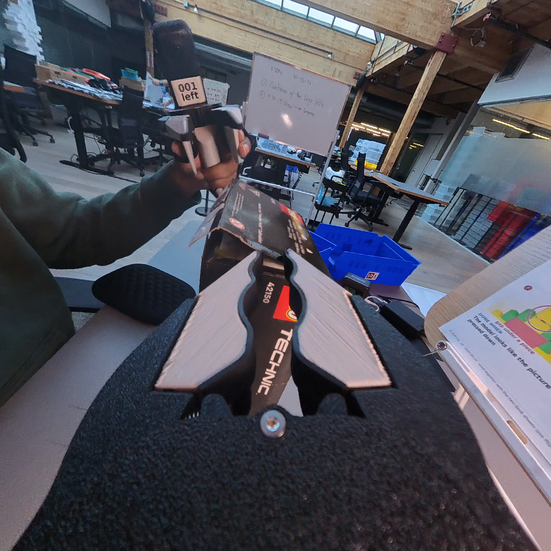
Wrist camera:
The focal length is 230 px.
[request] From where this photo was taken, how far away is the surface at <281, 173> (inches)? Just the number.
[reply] 117.5
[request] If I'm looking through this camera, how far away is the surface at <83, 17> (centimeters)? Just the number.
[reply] 468.8
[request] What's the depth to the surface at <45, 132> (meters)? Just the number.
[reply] 3.627
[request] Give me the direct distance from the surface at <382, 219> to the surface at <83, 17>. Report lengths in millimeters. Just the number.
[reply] 7303
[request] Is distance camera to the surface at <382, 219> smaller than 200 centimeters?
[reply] No.
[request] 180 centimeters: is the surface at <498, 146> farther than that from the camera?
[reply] Yes.
